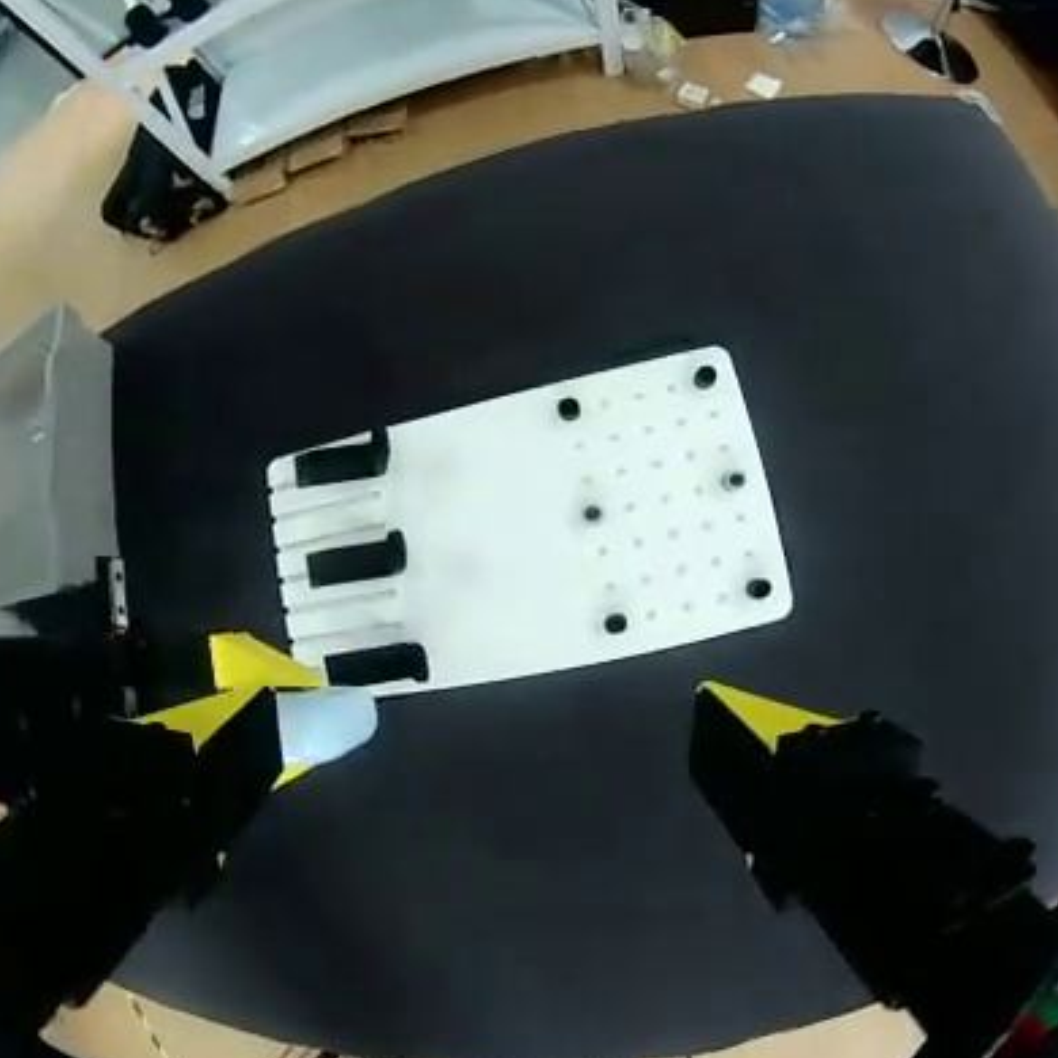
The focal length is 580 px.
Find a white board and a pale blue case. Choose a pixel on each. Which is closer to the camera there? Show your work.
White board: pixel (538, 527), depth ~ 31.8 cm
Pale blue case: pixel (326, 725), depth ~ 16.4 cm
Comparison: 16.4 < 31.8
Closer to the camera: pale blue case
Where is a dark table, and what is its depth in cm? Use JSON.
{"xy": [918, 405], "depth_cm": 28.6}
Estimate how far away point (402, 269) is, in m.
0.368
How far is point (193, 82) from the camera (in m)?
1.276
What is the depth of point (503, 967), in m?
0.283
